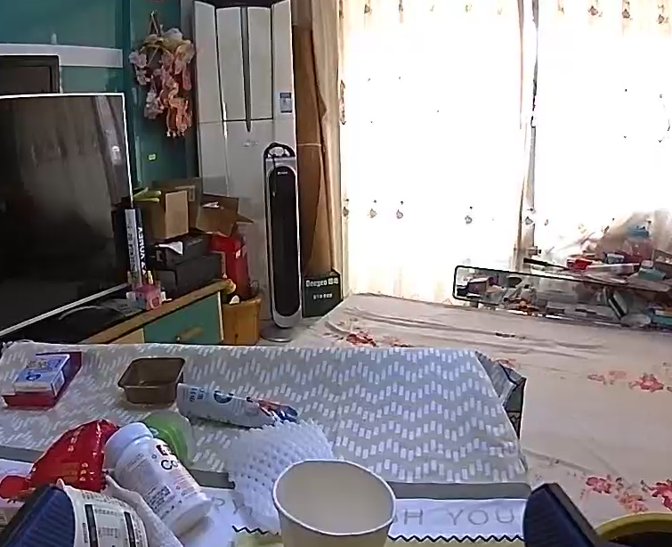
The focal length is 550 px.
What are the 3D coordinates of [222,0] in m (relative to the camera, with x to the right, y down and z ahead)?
(-0.567, -1.452, 2.587)

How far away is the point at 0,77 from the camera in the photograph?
5.479 ft

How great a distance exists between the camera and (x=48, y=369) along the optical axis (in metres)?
0.594

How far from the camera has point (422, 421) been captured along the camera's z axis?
1.755ft

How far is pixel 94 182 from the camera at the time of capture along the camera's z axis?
2.091m

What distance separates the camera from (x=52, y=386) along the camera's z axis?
0.567 m

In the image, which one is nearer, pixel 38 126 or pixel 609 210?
pixel 38 126

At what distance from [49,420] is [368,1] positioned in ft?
9.689

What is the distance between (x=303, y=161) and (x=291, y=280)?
2.314 ft

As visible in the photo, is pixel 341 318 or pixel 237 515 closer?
pixel 237 515

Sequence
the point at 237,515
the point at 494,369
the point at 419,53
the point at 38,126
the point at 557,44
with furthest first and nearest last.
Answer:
the point at 419,53
the point at 557,44
the point at 38,126
the point at 494,369
the point at 237,515

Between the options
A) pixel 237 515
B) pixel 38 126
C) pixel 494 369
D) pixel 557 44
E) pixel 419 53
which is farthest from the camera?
pixel 419 53

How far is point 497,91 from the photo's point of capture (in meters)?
2.740

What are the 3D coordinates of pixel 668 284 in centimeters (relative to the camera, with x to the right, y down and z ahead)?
(163.7, 0.9, 233.5)

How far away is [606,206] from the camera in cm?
265.0

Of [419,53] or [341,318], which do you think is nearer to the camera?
[341,318]

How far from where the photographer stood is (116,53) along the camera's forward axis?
2.392 meters

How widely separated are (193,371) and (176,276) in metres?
1.694

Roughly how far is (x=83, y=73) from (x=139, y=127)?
413 millimetres

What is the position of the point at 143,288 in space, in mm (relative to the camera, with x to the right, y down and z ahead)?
(-785, 50, 2150)

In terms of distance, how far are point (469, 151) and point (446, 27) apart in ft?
2.311

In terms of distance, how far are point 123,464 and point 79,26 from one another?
243.8cm

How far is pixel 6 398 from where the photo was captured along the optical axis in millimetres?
554
